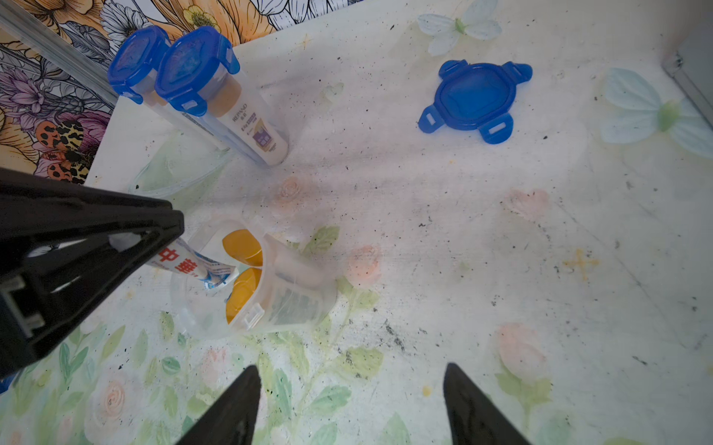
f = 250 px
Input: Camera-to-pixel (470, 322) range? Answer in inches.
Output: About 9.3 in
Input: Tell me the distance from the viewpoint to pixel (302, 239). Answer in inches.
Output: About 12.7 in
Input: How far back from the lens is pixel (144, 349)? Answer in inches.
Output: About 13.9 in
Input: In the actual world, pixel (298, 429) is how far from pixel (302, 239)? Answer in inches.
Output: About 7.6 in
